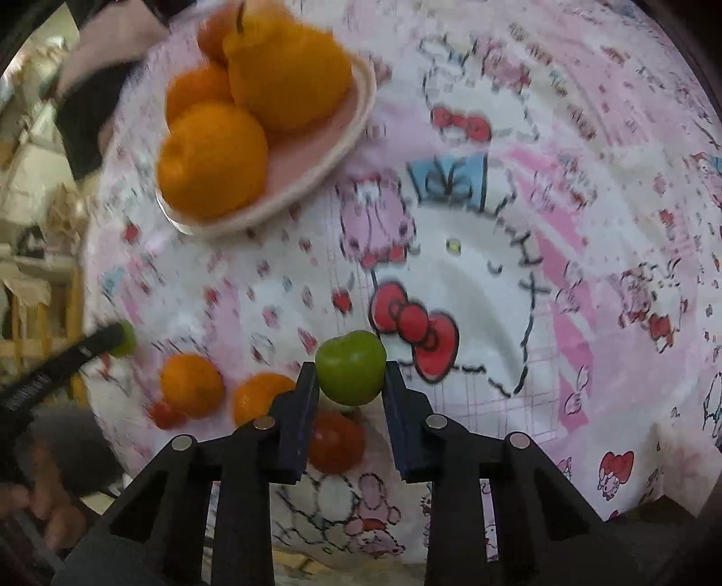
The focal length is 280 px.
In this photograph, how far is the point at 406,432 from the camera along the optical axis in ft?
0.24

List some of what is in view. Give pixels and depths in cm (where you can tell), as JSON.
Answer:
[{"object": "small oranges", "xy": [192, 385], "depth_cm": 14.6}, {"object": "plate", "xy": [289, 203]}, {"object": "smaller red fruit", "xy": [165, 414], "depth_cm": 16.1}]

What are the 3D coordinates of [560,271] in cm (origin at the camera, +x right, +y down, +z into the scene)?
(11.1, -1.5, 11.6)

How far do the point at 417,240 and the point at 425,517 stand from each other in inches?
6.15

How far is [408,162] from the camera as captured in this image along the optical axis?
0.15 meters

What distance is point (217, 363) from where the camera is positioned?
175mm

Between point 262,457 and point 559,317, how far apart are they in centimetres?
14.5

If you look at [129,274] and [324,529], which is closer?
[324,529]

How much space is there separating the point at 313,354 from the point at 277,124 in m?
0.15

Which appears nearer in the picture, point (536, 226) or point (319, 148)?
point (536, 226)

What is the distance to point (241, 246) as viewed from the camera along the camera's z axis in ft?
0.59

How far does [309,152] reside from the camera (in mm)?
174

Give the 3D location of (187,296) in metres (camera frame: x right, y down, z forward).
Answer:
(-0.125, -0.003, 0.188)

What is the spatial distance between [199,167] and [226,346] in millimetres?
116

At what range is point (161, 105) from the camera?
0.796 ft

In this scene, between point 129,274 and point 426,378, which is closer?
point 426,378

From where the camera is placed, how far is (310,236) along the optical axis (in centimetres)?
16.5

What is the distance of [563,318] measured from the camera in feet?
0.37
